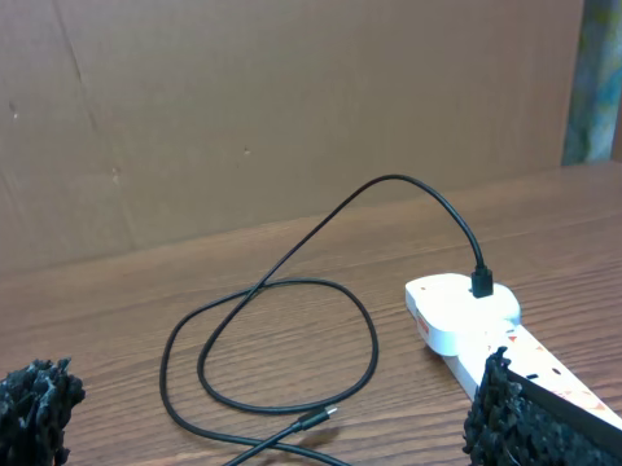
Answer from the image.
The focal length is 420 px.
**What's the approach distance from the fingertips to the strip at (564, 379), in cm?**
Around 13.3cm to go.

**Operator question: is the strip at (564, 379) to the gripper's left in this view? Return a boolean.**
False

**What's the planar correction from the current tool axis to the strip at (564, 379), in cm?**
Move 18.5cm right and 12.7cm down.

